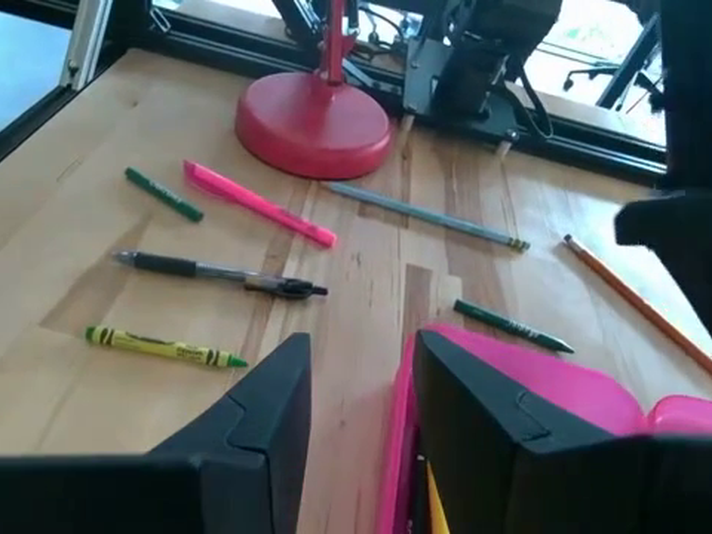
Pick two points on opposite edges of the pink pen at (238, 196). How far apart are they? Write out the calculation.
Real size ≈ 13.2 cm
Opposite edges: (184, 169), (334, 244)
Size in the image = √((334 - 184)² + (244 - 169)²) = 168 px
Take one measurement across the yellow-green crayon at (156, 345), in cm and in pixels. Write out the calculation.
Real size ≈ 9.3 cm
Opposite edges: (85, 332), (246, 363)
Size in the image = √((246 - 85)² + (363 - 332)²) = 164 px
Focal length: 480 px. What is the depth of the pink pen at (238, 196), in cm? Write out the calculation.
Distance from the camera = focal length · real size / size in the image = 480 · 13.2 / 168 = 37.7 cm
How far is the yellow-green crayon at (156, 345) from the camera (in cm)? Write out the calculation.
Distance from the camera = focal length · real size / size in the image = 480 · 9.3 / 164 = 27.2 cm
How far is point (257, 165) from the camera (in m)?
0.41
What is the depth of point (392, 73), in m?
0.54
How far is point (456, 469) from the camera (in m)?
0.08
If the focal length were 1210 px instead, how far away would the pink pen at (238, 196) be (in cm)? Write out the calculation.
Distance from the camera = focal length · real size / size in the image = 1210 · 13.2 / 168 = 95.1 cm
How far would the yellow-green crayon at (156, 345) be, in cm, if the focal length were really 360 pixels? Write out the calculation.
Distance from the camera = focal length · real size / size in the image = 360 · 9.3 / 164 = 20.4 cm
